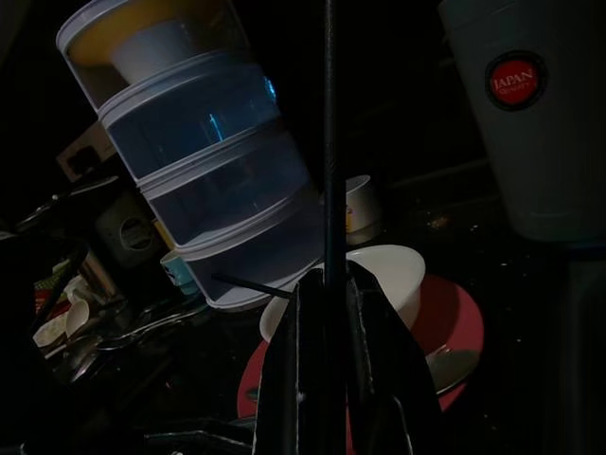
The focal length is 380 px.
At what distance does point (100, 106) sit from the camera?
0.494 m

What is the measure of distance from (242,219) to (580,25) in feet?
1.300

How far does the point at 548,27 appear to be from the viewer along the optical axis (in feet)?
0.920

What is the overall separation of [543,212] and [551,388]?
16.9 cm

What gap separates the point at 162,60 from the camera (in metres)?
0.470

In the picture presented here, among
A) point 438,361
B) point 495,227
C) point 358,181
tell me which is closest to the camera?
point 438,361

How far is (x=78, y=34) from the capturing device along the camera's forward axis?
1.472 feet

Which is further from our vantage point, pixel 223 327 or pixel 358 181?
pixel 358 181

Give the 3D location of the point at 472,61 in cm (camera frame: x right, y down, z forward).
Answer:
(14.6, -13.6, 32.4)

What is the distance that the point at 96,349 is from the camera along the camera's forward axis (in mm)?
628

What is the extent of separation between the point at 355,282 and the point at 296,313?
1.5 centimetres

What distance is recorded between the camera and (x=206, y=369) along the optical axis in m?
0.426

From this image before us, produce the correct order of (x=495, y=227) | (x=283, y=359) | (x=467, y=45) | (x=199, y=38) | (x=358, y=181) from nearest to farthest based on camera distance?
(x=283, y=359), (x=467, y=45), (x=495, y=227), (x=199, y=38), (x=358, y=181)

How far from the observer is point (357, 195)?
1.735 ft

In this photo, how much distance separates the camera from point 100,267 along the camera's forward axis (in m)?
0.719

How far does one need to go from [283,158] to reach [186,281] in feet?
0.985

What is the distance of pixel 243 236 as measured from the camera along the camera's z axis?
500 mm

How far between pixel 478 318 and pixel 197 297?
50.7 centimetres

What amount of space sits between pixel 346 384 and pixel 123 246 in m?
0.736

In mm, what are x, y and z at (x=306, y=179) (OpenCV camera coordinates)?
(5, -58, 557)

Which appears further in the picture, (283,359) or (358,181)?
(358,181)

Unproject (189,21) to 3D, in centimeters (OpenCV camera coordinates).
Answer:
(-14.2, -24.8, 47.5)

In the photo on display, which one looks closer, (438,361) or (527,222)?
(438,361)
